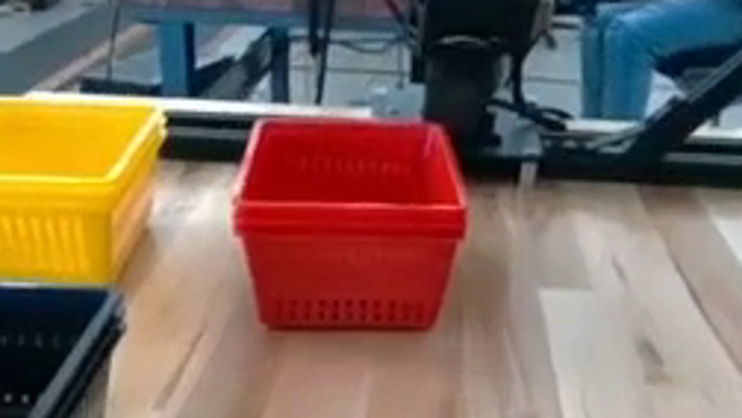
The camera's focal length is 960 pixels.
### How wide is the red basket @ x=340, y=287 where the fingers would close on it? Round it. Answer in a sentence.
It measures about 0.11 m.

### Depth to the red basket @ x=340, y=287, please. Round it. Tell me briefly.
0.48 m, roughly.

